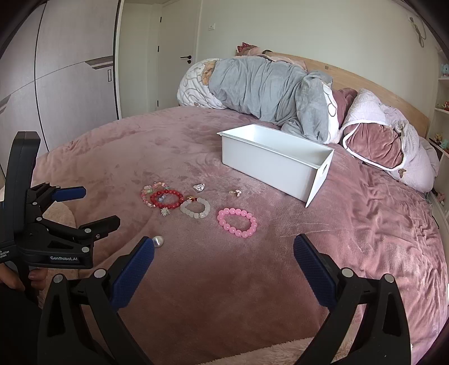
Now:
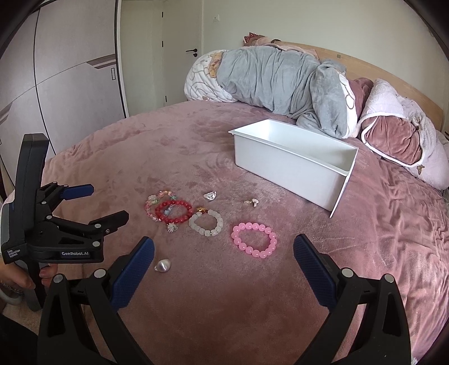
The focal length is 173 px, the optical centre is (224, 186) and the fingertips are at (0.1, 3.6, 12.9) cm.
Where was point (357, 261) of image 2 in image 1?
[331, 243]
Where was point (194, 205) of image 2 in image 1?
[185, 194]
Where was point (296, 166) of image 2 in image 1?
[276, 163]
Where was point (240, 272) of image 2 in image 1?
[225, 248]
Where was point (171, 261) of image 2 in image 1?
[164, 238]
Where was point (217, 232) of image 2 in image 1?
[205, 215]
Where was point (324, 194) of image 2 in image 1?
[300, 188]
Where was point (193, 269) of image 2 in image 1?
[184, 244]
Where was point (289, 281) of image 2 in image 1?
[268, 257]
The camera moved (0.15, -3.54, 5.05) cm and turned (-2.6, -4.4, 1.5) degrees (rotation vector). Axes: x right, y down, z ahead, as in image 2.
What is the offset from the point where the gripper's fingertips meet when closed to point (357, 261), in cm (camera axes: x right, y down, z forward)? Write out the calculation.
Match in image 1: (331, 243)
Lens distortion: too large to triangulate
Estimated depth ≈ 20.3 cm
Right of the camera ≈ 22.1 cm
Down from the camera ≈ 12.5 cm
From the fingertips = (right, down, depth) - fingertips = (22.1, 12.5, 20.3) - (0.1, 3.6, 12.9) = (22.0, 8.9, 7.4) cm
If I closed now, would that point be between the fingertips? no
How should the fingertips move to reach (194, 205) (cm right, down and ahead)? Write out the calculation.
Match in image 1: (185, 194)
Lens distortion: small
Corrected for the turn = (185, 194) rotated by (2.6, 4.4, -1.5) degrees = (199, 187)
Parallax in y = 187 - 205 = -18 px
Pixels from centre = 187 - 186 = 1 px
Depth = (focal length · move down - pixels from centre · move ahead) / parallax = (173 · (-3.54) - 1 · 5.05) / (-18) = (-612.42 - 5.05) / (-18) = -617.47 / (-18) = 34.3 cm
Right of the camera = (x - centre x) · depth / focal length = (194 - 224) · 34.3 / 173 = -5.9 cm
Down from the camera = (y - centre y) · depth / focal length = (205 - 186) · 34.3 / 173 = 3.8 cm
From the fingertips = (right, down, depth) - fingertips = (-5.9, 3.8, 34.3) - (0.1, 3.6, 12.9) = (-6.0, 0.2, 21.4) cm
If I closed now, would that point be between the fingertips? no
